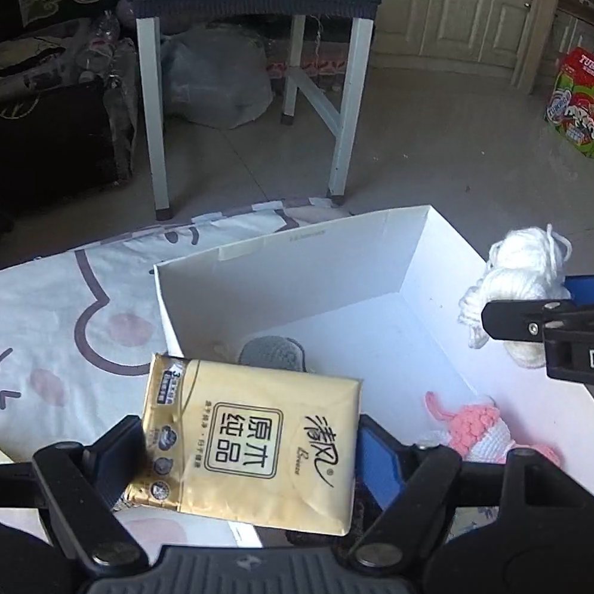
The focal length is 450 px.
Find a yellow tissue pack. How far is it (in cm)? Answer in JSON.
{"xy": [256, 446], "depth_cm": 12.9}
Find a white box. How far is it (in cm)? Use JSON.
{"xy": [369, 290], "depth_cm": 45.3}
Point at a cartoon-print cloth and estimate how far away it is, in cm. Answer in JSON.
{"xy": [37, 352], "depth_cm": 40.9}
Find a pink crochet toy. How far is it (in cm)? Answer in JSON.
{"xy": [479, 433], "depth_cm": 31.5}
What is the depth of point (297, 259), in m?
0.378
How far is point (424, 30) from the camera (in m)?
1.354
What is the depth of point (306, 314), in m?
0.440
